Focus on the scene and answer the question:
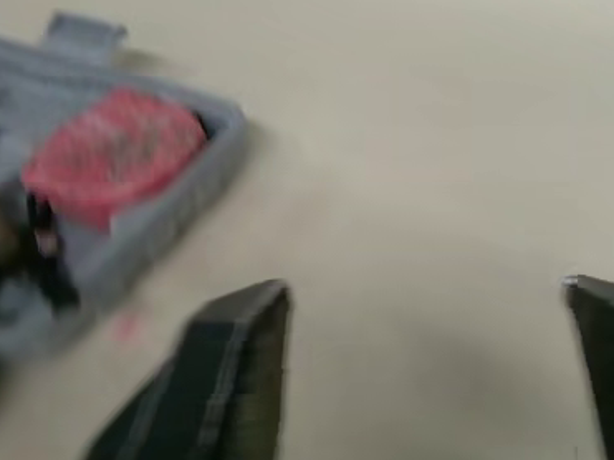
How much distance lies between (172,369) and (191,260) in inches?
5.72

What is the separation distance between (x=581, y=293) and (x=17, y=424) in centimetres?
15.2

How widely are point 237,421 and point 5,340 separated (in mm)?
129

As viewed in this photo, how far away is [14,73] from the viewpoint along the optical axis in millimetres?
301

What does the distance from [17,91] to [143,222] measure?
0.125 meters

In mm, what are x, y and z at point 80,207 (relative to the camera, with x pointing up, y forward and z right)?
(7, 218, -74)

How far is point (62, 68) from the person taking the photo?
0.947 feet

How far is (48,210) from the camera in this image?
0.727 ft

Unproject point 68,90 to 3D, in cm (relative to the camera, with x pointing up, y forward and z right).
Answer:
(5.9, 28.5, -10.0)

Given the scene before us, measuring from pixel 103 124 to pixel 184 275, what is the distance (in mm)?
73

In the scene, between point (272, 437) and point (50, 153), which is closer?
point (272, 437)

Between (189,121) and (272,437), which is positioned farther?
(189,121)

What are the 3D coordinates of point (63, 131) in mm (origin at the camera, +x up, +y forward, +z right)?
(36, 246, -89)

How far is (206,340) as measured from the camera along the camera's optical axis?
7.3 cm

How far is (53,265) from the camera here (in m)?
0.203

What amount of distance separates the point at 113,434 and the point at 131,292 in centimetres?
14.4

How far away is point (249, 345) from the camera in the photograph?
0.074m

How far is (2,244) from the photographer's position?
207 mm

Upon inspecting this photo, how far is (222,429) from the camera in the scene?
0.211ft

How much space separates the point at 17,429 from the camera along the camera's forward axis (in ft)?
0.577
